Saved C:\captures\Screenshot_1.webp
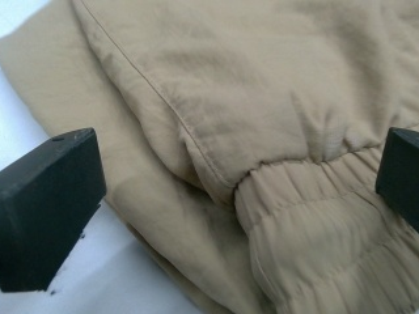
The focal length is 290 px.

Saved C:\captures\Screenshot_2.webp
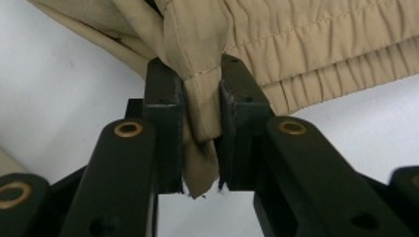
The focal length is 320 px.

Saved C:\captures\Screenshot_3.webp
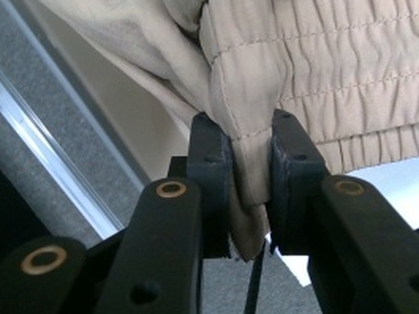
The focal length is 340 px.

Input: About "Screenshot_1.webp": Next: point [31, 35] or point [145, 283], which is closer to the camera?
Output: That's point [145, 283].
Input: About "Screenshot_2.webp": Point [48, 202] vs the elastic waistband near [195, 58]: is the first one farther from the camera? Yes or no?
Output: no
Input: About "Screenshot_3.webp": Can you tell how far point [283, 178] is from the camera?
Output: The camera is 8.5 cm from point [283, 178].
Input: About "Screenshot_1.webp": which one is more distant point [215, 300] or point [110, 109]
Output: Point [110, 109] is farther.
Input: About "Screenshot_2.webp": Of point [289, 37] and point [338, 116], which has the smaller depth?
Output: Point [289, 37] is nearer.
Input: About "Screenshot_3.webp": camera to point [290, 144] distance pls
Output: About 9.0 cm from the camera.
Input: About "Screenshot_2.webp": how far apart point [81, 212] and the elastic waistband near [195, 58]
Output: That's roughly 5.7 cm.
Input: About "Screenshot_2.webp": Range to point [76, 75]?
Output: I'd say 14.4 cm.
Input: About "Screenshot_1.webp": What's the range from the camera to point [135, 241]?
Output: It's roughly 9.9 cm from the lens.
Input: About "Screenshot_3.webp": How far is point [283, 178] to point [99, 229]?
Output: It's about 106.0 cm.
